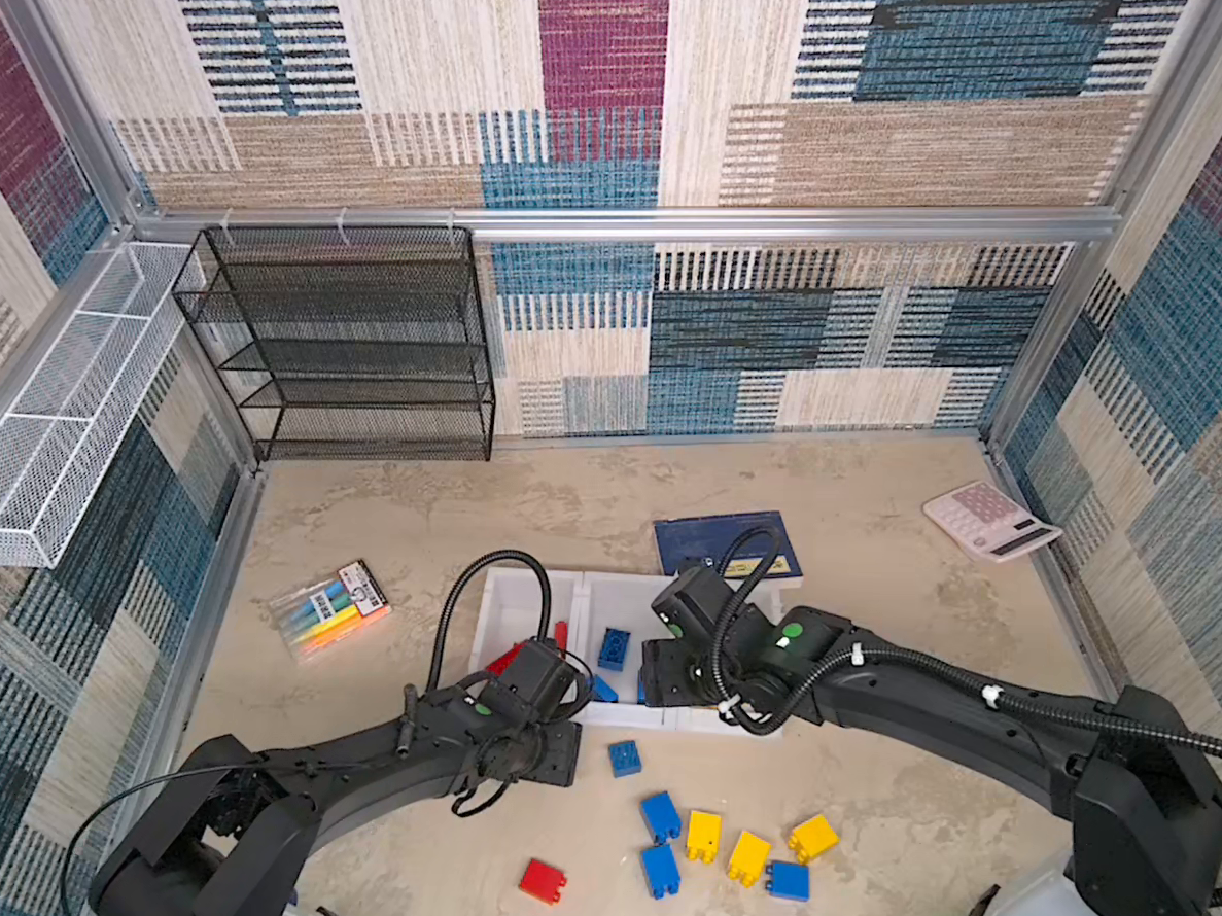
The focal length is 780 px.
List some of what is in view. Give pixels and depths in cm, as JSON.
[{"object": "yellow lego brick", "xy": [749, 856], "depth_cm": 81.6}, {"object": "blue small lego brick", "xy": [625, 756], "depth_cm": 89.0}, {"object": "yellow lego brick", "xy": [814, 839], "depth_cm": 82.7}, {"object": "red lego brick", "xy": [537, 877], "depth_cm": 81.9}, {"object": "white wire mesh basket", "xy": [16, 495], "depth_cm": 71.8}, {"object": "pink calculator", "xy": [1000, 528], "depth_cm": 108.8}]
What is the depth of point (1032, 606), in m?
1.04
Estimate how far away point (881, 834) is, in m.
0.85
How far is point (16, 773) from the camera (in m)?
0.77
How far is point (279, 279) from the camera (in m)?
1.03
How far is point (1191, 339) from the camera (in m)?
0.86
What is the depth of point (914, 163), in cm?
92.5
